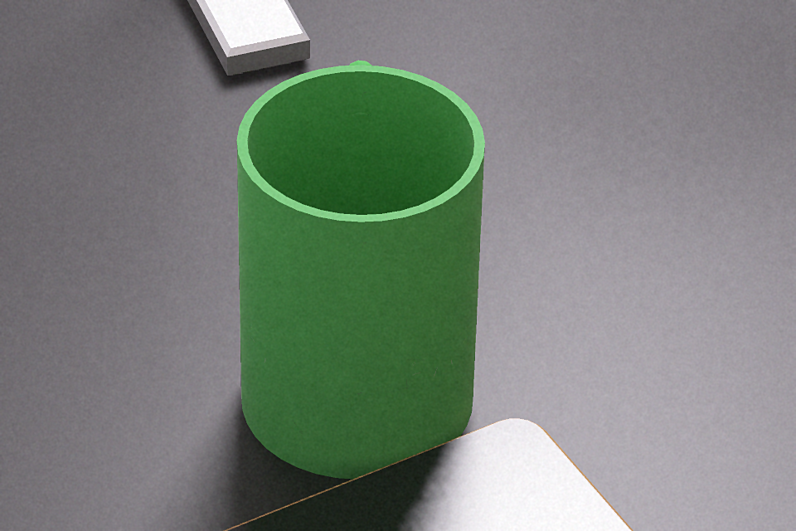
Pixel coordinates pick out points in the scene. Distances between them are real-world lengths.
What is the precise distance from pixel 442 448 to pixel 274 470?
51mm

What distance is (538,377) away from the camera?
40.98 inches

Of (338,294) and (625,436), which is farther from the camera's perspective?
(625,436)

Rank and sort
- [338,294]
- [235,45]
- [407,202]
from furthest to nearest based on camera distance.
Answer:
[235,45] > [407,202] > [338,294]

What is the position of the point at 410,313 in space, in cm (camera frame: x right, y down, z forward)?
(0.4, 1.4, 96.6)

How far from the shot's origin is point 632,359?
1048 mm

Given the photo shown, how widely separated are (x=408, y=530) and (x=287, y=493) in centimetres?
4.3

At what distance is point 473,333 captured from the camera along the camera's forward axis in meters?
1.00

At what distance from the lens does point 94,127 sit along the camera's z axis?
1.13m

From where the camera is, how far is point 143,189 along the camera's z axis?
110.5 centimetres

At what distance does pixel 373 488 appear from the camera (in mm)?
991

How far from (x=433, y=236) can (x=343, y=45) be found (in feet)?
0.75

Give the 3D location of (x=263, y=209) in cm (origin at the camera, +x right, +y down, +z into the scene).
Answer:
(-3.8, -1.6, 95.2)

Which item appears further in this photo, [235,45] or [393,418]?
[235,45]

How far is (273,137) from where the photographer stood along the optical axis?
3.248 ft

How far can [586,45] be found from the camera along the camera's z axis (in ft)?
3.83

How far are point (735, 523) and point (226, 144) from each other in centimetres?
23.5

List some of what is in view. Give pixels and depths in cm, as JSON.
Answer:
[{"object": "mug", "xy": [358, 286], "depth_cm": 95.4}]
